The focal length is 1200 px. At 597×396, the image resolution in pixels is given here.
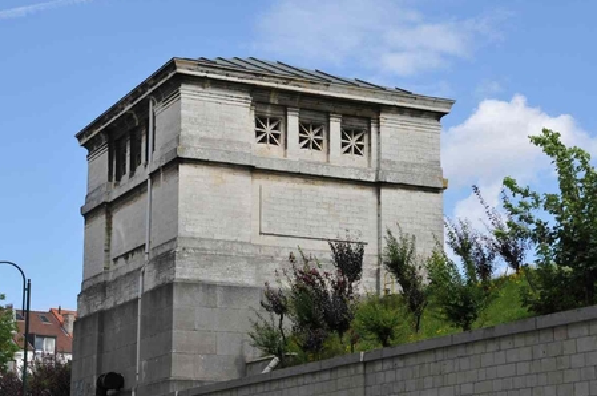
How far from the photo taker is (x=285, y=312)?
30.6 m

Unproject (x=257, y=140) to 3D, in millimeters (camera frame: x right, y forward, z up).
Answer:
(-1154, 33516, 1620)

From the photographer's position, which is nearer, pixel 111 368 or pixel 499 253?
pixel 499 253

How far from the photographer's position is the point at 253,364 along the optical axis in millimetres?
31215

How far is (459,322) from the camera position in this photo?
25.0 metres

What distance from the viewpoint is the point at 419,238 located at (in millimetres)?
34899

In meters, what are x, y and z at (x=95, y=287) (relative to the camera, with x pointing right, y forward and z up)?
(-6.20, 36.53, -2.74)

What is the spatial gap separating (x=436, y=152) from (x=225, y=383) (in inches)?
476

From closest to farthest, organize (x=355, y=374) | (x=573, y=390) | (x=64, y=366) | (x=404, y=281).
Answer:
1. (x=573, y=390)
2. (x=355, y=374)
3. (x=404, y=281)
4. (x=64, y=366)

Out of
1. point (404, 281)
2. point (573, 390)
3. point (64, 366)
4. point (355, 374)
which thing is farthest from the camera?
point (64, 366)

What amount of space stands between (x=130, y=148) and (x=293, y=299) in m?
8.86

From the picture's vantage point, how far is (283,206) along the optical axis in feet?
109

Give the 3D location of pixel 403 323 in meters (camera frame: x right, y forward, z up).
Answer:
(2.31, 26.21, -2.76)

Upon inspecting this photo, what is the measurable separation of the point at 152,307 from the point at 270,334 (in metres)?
3.98

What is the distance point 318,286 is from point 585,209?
9018 millimetres

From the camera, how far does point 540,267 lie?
22.2 metres

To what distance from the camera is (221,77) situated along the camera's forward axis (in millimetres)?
32739

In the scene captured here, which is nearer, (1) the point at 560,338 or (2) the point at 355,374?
(1) the point at 560,338

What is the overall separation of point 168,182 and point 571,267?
550 inches

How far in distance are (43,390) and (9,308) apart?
33285mm

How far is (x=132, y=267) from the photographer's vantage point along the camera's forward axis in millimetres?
34448

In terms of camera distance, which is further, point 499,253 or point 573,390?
point 499,253

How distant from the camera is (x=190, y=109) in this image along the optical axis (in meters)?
32.4
